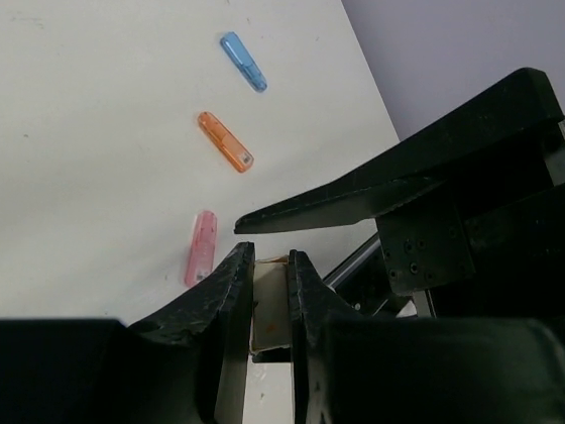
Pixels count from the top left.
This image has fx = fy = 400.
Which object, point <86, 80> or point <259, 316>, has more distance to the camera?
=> point <86, 80>
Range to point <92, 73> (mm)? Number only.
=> 393
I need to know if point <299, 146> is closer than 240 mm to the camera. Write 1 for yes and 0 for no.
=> 0
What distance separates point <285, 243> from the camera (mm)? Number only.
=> 514
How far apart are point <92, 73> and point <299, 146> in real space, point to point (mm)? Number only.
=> 281
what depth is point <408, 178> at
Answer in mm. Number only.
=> 146
